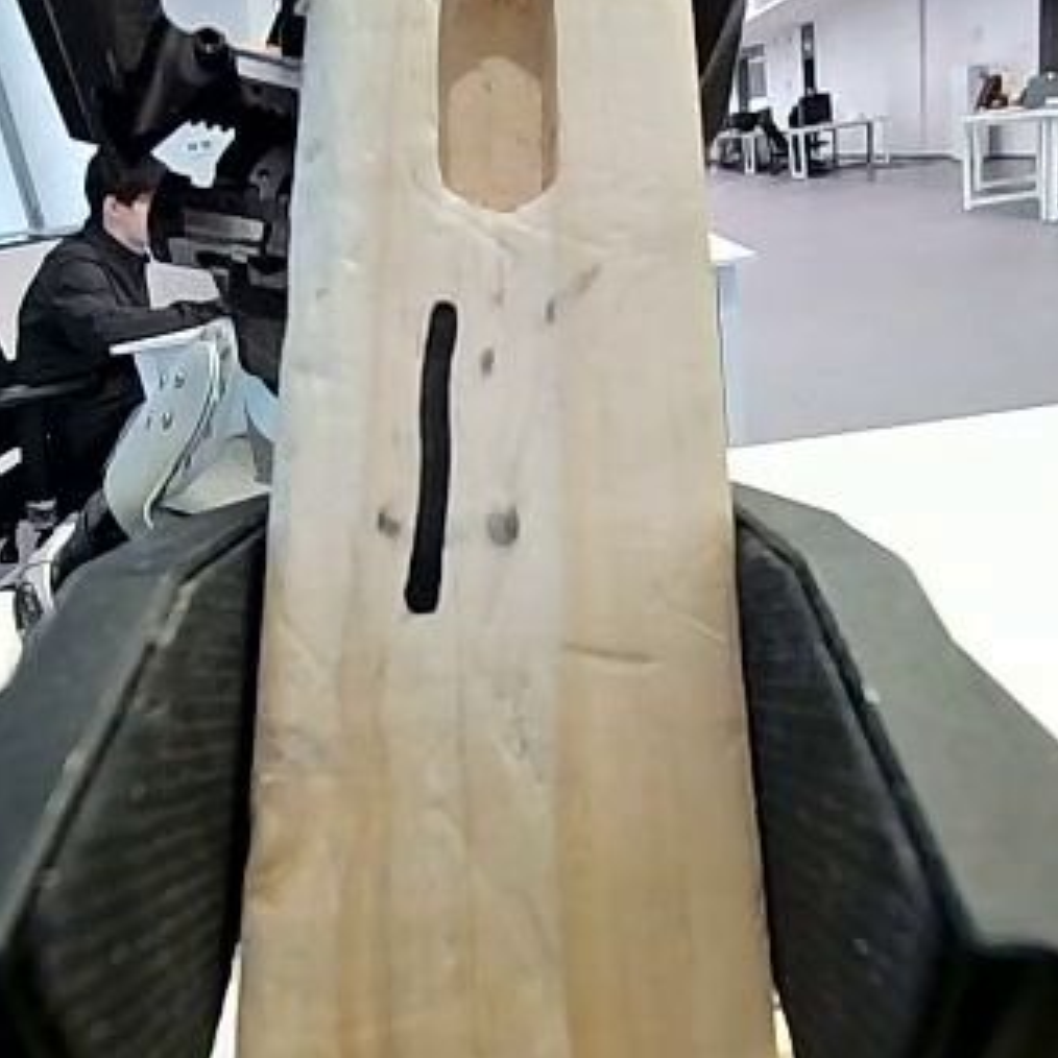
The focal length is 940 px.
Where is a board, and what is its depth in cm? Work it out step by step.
Pixel: (508, 943)
Endpoints: (286, 413), (721, 413)
Size in pixels = 721 − 286 = 435 px
Physical size ≈ 3.7 cm
Distance = focal length × physical size ÷ size in pixels = 940 × 3.7 ÷ 435 = 8.0 cm
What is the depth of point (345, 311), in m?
0.083
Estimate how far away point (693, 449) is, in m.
0.081
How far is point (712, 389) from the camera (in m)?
0.083
